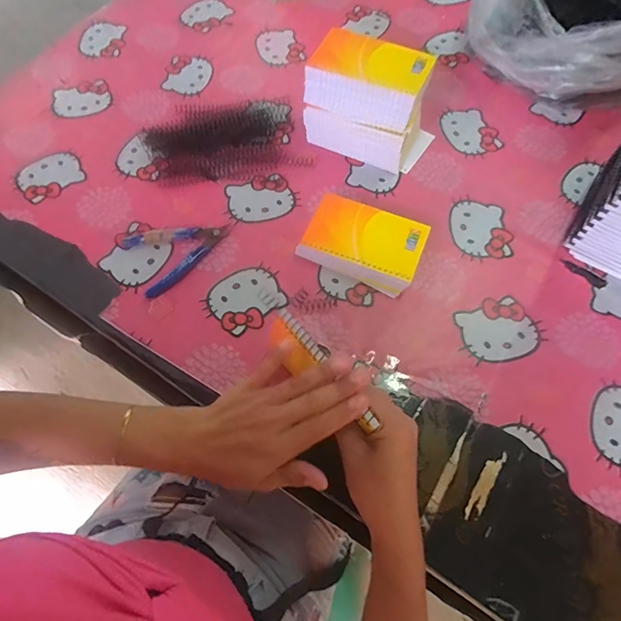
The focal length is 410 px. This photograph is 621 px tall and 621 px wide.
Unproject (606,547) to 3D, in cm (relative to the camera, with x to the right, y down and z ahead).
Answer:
(26.2, 21.0, 36.4)

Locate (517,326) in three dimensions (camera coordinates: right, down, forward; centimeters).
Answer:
(22.6, 1.7, 44.9)

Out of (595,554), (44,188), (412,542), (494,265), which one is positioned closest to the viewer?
(412,542)

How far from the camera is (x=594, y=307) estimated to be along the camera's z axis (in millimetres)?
460

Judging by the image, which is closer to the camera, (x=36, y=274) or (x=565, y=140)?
(x=36, y=274)

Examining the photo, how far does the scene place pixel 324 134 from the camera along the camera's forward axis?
53.9 cm

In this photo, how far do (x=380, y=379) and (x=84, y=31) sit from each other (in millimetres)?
714

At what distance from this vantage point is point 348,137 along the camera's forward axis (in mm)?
527

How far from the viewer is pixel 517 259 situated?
0.485 meters

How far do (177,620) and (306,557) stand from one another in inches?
11.28

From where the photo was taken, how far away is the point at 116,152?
1.826 ft

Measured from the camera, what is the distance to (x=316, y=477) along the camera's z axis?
0.327 m

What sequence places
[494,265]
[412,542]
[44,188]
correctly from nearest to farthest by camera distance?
1. [412,542]
2. [494,265]
3. [44,188]

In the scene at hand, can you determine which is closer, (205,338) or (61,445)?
(61,445)

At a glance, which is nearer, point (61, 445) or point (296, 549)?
point (61, 445)

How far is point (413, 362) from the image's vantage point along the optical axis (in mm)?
432

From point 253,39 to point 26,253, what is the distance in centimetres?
46.7

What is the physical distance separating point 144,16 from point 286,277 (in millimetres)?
544

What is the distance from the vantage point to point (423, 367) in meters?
0.431

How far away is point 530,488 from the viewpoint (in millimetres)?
384

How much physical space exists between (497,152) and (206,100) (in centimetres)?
41.6

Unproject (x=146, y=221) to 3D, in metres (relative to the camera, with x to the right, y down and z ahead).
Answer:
(-0.201, -0.110, 0.505)

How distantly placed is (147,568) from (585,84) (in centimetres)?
67.6
